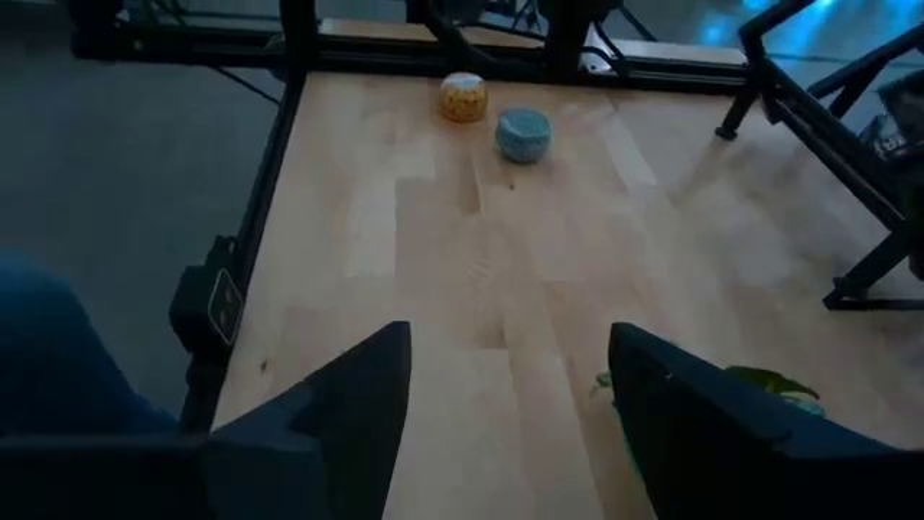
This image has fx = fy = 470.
Is the small round patterned bowl at (524, 127) small enough across to fit a 5 inches opening?
a. Yes b. No
a
